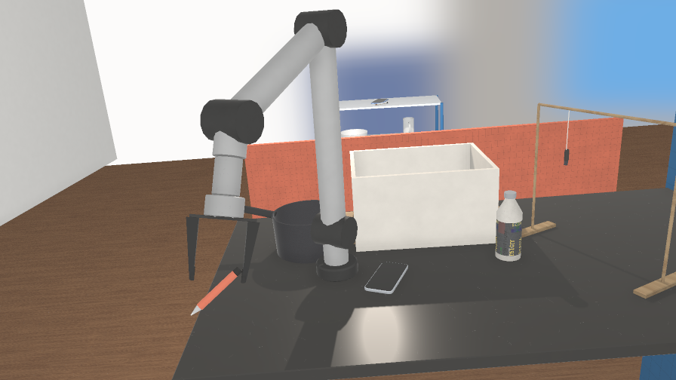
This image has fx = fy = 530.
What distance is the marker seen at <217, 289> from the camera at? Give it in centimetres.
100 cm
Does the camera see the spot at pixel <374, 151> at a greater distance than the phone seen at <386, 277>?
Yes
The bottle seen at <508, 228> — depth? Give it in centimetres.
136 cm
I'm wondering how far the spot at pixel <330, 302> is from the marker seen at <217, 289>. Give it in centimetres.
34 cm
